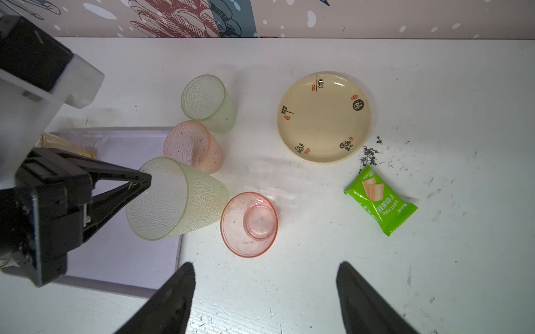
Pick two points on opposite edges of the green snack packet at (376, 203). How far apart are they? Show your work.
Real size ≈ 4.5 cm
Edge pixels: (368, 213), (390, 188)
Size in the image = sqrt((390 - 368)^2 + (213 - 188)^2) = 33 px
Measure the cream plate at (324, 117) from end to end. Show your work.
Real size ≈ 15.0 cm
Edge pixels: (285, 144), (363, 92)
Size in the image = sqrt((363 - 285)^2 + (144 - 92)^2) = 94 px
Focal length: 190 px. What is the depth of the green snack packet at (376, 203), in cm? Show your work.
Distance = focal length * real size / size in the image = 190 * 4.5 / 33 = 25.9 cm
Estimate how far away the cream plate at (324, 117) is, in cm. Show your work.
Distance = focal length * real size / size in the image = 190 * 15.0 / 94 = 30.3 cm
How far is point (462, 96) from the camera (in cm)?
29.5
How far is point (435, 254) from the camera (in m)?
0.255
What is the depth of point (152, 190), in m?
0.213
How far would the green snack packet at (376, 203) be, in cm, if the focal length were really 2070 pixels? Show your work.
Distance = focal length * real size / size in the image = 2070 * 4.5 / 33 = 282.3 cm
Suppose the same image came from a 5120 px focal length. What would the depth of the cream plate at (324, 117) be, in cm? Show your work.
Distance = focal length * real size / size in the image = 5120 * 15.0 / 94 = 817.0 cm
